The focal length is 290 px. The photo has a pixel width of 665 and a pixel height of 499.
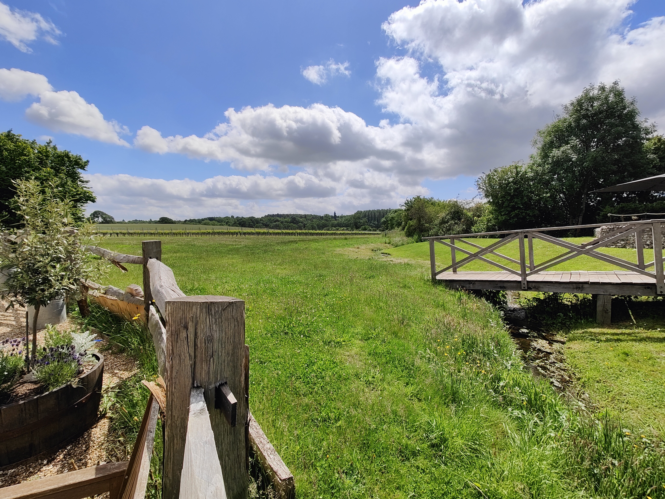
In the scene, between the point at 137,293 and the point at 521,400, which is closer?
the point at 521,400

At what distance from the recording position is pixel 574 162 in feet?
77.3

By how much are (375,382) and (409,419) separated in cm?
84

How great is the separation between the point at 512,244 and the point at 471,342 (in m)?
13.4

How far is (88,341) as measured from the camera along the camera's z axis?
11.1ft

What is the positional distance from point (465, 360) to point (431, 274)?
5400mm

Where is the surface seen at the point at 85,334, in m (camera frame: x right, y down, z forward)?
(-2.93, 1.00, 3.41)

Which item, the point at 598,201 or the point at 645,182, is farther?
the point at 598,201

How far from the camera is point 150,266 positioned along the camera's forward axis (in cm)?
339

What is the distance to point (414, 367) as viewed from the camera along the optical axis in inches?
181

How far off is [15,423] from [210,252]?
2304 cm

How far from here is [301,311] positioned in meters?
7.16

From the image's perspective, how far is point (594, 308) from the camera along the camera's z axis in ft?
24.1

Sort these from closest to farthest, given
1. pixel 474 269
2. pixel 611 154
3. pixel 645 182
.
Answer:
1. pixel 645 182
2. pixel 474 269
3. pixel 611 154

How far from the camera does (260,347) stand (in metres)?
5.21

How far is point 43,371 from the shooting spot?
2795 millimetres

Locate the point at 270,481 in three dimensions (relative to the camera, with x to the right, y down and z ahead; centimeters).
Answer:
(-46, 173, 215)

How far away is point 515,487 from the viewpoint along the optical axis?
101 inches

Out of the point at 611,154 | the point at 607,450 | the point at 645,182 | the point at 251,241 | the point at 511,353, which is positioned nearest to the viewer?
the point at 607,450

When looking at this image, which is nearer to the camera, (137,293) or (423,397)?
(423,397)

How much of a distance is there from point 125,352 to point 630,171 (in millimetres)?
32975

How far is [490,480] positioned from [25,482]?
3.47 meters

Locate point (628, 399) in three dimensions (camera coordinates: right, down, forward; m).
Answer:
(4.16, 2.10, 4.05)
